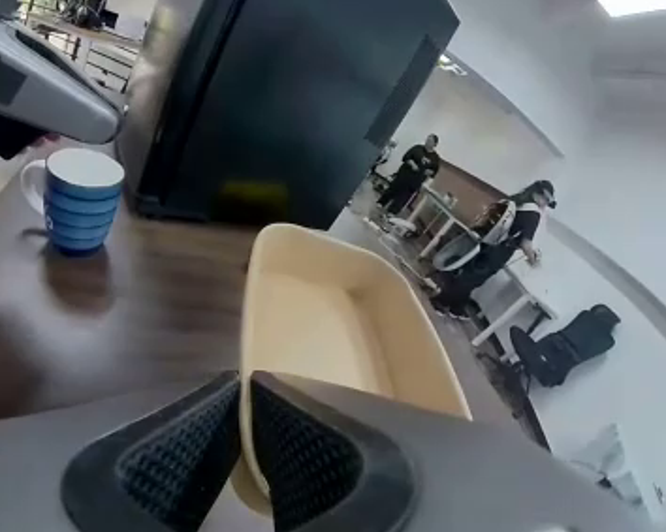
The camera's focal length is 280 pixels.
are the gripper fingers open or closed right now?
They're nearly closed, pinching the rim of a cream-colored tray.
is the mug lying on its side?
No, it's upright.
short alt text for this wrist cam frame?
Gripper holding a beige tray near a blue mug
So how far is the surface at (478, 185) from the surface at (339, 64)?
483 centimetres
The surface at (463, 38) is how far from the camera?
243 centimetres
